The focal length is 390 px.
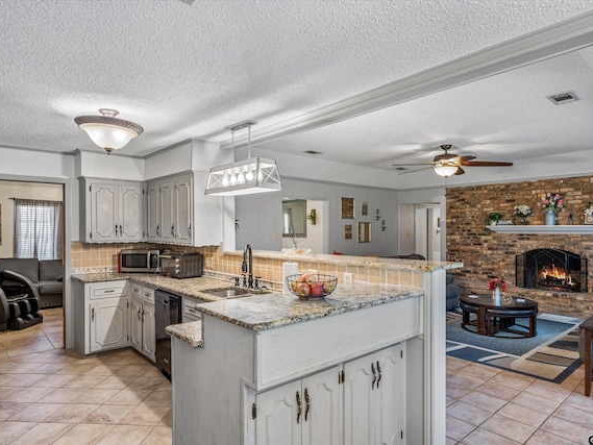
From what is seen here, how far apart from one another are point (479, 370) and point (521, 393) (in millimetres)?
546

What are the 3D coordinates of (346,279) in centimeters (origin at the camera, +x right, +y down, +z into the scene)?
(38, 43, 296)

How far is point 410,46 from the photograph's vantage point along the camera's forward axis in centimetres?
211

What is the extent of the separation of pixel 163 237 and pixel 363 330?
337cm

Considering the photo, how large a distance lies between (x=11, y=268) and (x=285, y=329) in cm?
740

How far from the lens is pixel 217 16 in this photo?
1814 millimetres

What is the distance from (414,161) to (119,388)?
5.17 meters

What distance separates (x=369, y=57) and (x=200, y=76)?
3.51 ft

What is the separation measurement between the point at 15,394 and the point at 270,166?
3.11m

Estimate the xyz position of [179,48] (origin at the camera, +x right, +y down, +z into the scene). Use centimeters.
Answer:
(-63, -94, 214)

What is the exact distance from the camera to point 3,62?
7.52 ft

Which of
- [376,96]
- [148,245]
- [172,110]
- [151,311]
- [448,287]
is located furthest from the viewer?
[448,287]

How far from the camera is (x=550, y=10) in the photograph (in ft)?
5.72

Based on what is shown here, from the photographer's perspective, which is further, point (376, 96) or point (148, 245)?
point (148, 245)

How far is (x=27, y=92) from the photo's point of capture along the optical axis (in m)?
2.78

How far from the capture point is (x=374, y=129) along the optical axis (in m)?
4.37

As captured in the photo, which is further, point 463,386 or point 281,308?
point 463,386

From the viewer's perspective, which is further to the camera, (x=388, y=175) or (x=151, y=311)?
(x=388, y=175)

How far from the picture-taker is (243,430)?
182 cm

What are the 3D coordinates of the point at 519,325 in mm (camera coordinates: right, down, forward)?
(3250, 1503, 5670)

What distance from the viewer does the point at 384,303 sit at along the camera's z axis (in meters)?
2.31

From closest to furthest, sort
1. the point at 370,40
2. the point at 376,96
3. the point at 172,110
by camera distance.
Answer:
the point at 370,40
the point at 376,96
the point at 172,110

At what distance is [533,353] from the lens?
4454mm
